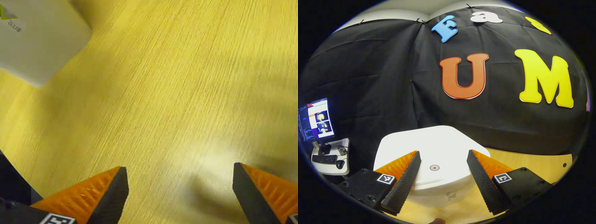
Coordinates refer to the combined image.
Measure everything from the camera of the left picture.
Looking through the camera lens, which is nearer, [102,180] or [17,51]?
[102,180]

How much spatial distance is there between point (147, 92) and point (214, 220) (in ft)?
0.686

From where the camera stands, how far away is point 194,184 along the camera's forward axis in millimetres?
239

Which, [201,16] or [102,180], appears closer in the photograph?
[102,180]

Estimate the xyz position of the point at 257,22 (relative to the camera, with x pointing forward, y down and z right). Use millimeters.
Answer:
(260, -142, 156)

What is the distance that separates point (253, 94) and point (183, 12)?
0.198 m

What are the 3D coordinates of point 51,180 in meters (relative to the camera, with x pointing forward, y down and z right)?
(0.336, 0.140, -0.167)

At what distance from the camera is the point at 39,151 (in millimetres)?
370

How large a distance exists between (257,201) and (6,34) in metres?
0.400

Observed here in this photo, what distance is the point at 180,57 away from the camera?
298 mm

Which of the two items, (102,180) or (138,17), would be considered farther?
(138,17)

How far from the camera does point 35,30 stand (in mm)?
317

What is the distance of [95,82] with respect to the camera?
0.357m

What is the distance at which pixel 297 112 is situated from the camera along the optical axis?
207 mm

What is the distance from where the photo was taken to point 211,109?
257 mm

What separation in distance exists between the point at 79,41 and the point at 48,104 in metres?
0.149

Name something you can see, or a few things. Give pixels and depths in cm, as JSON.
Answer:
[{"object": "bare wooden table", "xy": [234, 79], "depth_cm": 25.4}]

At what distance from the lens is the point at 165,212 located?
0.244m
